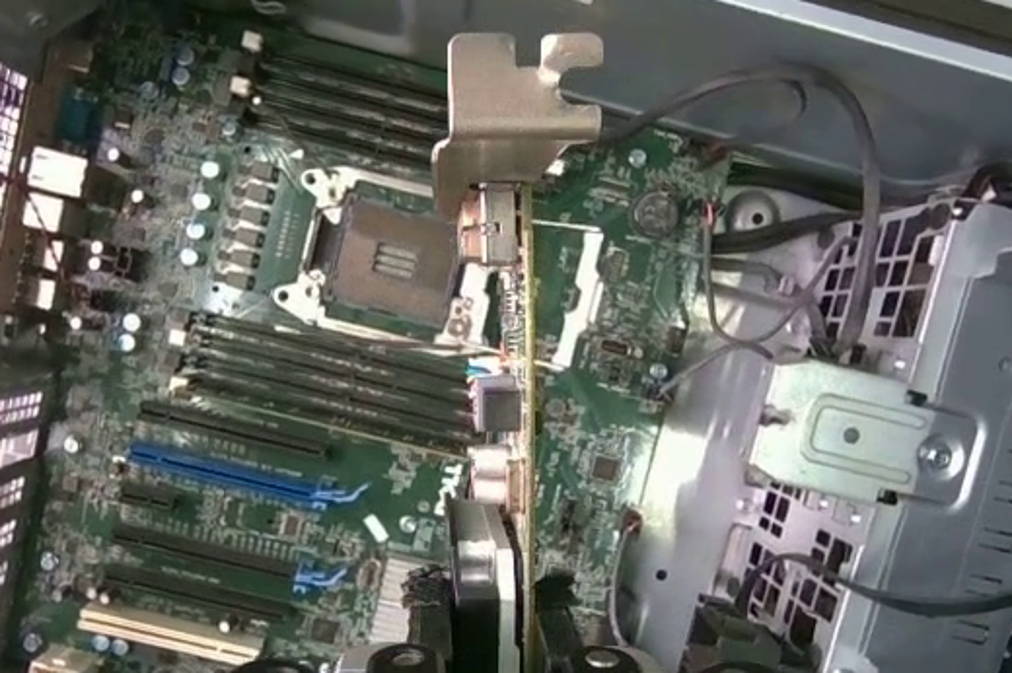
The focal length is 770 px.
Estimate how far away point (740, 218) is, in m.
0.380
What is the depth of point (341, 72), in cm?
35.3
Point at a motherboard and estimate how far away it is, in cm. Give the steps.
Position in the image: (281, 335)
Opposite edges: (37, 323), (650, 459)
Apparent size = √((650 - 37)² + (459 - 323)²) = 628 px
Real size ≈ 29.7 cm
Distance = focal length · real size / apparent size = 770 · 29.7 / 628 = 36.4 cm
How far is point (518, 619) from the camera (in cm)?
13.7
